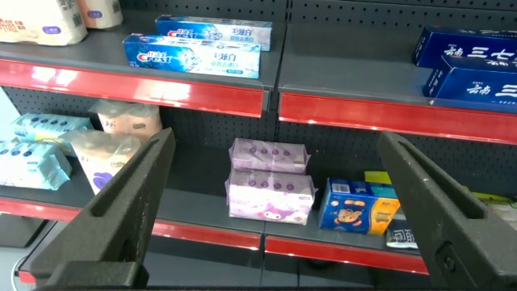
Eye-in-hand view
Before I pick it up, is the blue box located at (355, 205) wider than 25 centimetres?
no
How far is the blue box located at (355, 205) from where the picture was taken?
approximately 59.1 centimetres
